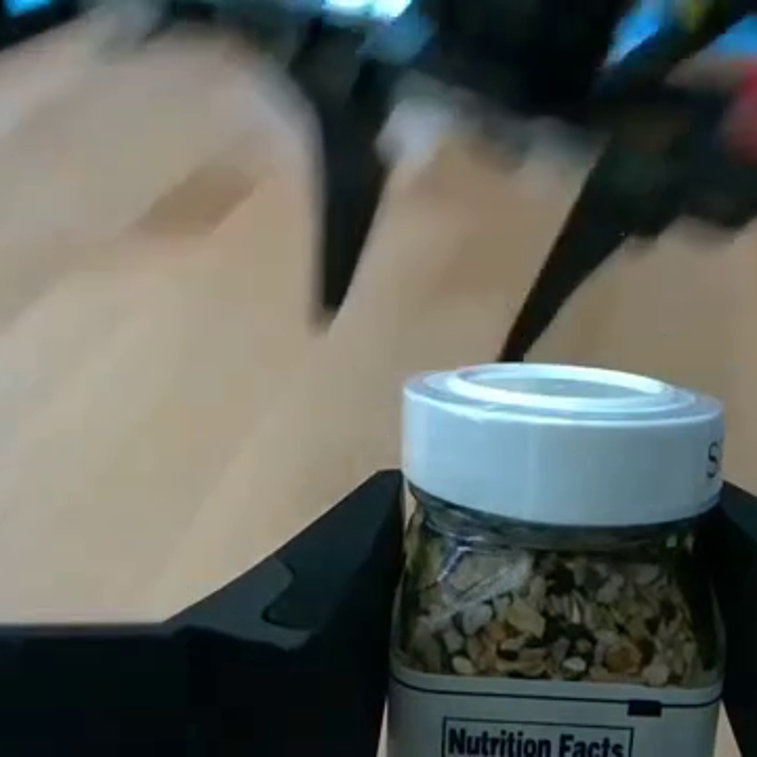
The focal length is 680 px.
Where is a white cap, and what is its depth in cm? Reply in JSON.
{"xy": [556, 444], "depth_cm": 7.4}
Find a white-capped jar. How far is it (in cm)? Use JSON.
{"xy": [556, 638], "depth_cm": 7.5}
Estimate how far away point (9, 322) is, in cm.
33.2
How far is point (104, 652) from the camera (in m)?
0.035
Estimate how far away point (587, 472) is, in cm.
7.4
